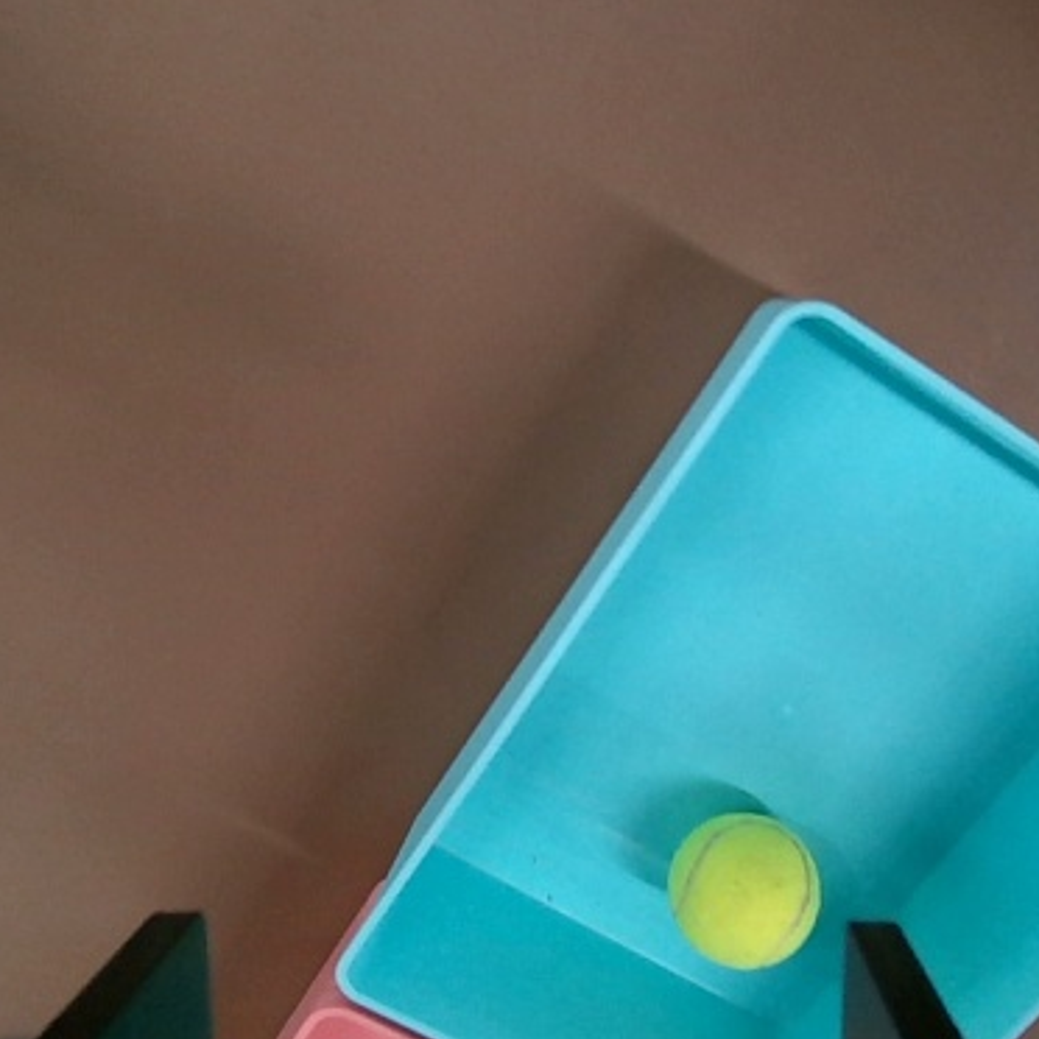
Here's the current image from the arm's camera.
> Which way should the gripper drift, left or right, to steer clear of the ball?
left
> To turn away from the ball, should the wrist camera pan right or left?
left
